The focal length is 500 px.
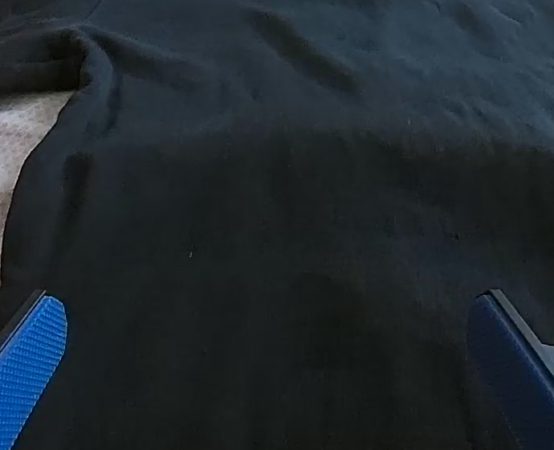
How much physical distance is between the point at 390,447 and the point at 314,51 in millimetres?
202

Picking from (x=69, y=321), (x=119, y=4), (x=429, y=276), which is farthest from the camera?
(x=119, y=4)

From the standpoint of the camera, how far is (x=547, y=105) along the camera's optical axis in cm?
24.5

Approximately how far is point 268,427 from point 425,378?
59mm

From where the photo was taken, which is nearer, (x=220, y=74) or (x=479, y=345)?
(x=479, y=345)

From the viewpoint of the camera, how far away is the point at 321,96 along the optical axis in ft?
0.776

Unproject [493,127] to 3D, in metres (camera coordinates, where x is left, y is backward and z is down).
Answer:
(-0.106, -0.221, -0.045)

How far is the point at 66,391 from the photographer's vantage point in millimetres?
157

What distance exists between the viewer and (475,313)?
0.357 feet

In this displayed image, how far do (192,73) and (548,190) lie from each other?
186 millimetres

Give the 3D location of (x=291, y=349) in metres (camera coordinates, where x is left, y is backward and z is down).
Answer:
(-0.005, -0.176, 0.045)

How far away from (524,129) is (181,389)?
0.197 m

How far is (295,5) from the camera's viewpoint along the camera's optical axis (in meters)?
0.288

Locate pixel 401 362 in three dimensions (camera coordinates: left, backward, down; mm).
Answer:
(-46, -175, 52)

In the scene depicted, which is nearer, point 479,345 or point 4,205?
point 479,345

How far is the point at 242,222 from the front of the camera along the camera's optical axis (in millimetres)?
194

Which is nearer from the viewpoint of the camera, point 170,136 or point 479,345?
point 479,345

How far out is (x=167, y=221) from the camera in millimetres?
189

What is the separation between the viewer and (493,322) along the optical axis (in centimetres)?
10.0

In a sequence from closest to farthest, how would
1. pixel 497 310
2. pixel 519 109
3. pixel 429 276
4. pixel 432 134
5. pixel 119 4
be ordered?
1. pixel 497 310
2. pixel 429 276
3. pixel 432 134
4. pixel 519 109
5. pixel 119 4

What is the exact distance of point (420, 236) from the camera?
0.197 m

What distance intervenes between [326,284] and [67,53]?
0.586ft

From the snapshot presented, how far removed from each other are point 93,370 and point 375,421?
0.333 ft
